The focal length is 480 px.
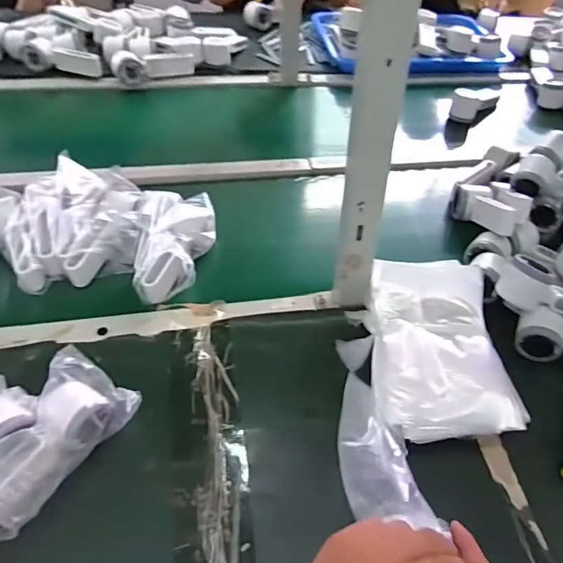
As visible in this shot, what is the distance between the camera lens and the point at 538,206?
0.730m

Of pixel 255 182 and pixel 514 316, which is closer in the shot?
pixel 514 316

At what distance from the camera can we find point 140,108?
117.7cm

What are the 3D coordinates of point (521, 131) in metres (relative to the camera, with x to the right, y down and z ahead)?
(0.600, -0.373, 1.169)

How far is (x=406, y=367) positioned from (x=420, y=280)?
0.436ft

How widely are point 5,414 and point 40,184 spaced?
366mm

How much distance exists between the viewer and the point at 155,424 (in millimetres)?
566

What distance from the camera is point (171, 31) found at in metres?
1.239

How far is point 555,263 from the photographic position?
0.634 m

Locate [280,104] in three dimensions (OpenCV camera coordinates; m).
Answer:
(0.003, -0.418, 1.181)

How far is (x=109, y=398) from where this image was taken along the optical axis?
537 mm

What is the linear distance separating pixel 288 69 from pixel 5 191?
645 mm

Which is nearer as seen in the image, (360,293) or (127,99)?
(360,293)

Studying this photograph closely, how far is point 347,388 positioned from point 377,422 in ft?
0.157

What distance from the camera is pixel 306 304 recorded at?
2.216 ft

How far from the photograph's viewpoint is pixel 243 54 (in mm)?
1213

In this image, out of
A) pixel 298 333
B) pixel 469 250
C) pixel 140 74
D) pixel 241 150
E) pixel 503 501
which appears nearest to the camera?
pixel 503 501

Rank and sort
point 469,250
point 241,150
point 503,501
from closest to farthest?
point 503,501 < point 469,250 < point 241,150

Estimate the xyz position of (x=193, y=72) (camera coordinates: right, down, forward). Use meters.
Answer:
(-0.192, -0.468, 1.149)

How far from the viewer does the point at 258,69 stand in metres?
1.163

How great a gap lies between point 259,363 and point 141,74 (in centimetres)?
79.1

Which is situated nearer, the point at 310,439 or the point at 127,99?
the point at 310,439

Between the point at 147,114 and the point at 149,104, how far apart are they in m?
0.024
